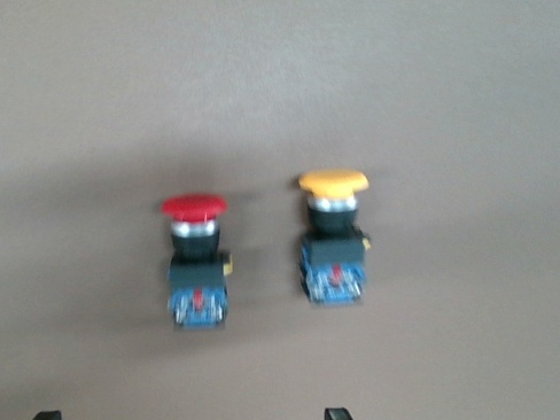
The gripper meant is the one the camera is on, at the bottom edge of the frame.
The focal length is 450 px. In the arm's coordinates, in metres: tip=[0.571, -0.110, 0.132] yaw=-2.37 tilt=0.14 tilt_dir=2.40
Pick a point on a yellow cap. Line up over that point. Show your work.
Yellow cap: at (326, 184)
Where the gripper would land: (201, 308)
Gap right in the picture ≈ 0.073 m
Gap up in the picture ≈ 0.073 m
Picture right, in the arm's axes = (cos(yaw), sin(yaw)) = (cos(-2.37), sin(-2.37)) = (-0.717, -0.697)
Picture up, in the arm's axes = (-sin(yaw), cos(yaw)) = (0.697, -0.717)
Move = gap right × picture right + gap up × picture up = 0.073 × (-0.717, -0.697) + 0.073 × (0.697, -0.717) = (-0.001, -0.103) m
New position = tip + move = (0.571, -0.110) + (-0.001, -0.103) = (0.570, -0.213) m
Length of the move = √((-0.001)² + (-0.103)²) = 0.103 m
Lined up to begin with (within 0.02 m)? 0.103 ≥ 0.02, so no
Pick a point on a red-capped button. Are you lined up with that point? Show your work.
Red-capped button: at (191, 208)
Where the gripper would land: (201, 308)
Gap right in the picture ≈ -0.005 m
Gap up in the picture ≈ 0.061 m
Picture right, in the arm's axes = (cos(yaw), sin(yaw)) = (cos(-2.37), sin(-2.37)) = (-0.717, -0.697)
Picture up, in the arm's axes = (-sin(yaw), cos(yaw)) = (0.697, -0.717)
Move = gap right × picture right + gap up × picture up = -0.005 × (-0.717, -0.697) + 0.061 × (0.697, -0.717) = (0.046, -0.040) m
New position = tip + move = (0.571, -0.110) + (0.046, -0.040) = (0.617, -0.150) m
Length of the move = √(0.046² + (-0.040)²) = 0.061 m
Lined up (within 0.02 m)? 0.061 ≥ 0.02, so no
